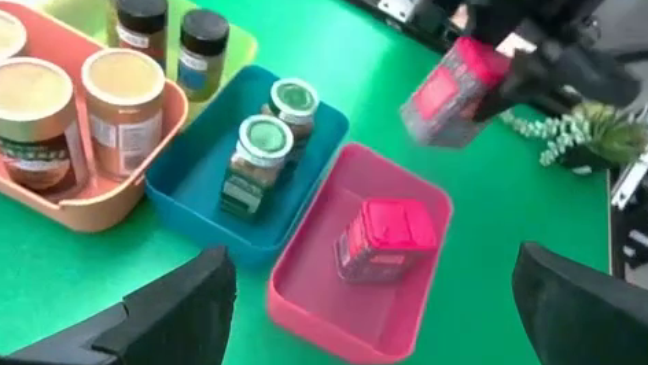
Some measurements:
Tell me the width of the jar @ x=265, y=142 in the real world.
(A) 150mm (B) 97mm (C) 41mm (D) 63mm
C
